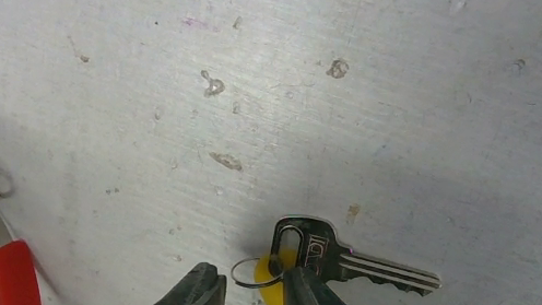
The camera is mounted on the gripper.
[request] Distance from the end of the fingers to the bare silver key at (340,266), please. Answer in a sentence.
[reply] The gap between the jaw tips and the bare silver key at (340,266) is about 28 mm.
